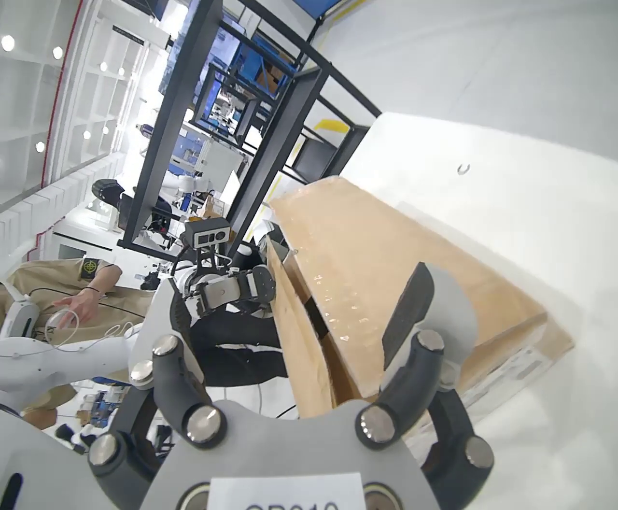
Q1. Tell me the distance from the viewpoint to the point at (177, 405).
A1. 0.062 m from the camera.

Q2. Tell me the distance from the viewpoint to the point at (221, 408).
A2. 0.061 m from the camera.

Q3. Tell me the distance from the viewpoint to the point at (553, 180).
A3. 0.258 m from the camera.

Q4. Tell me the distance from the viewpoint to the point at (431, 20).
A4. 1.465 m from the camera.

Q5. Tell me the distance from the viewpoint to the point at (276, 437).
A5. 0.056 m from the camera.

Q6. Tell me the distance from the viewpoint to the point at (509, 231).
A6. 0.284 m from the camera.

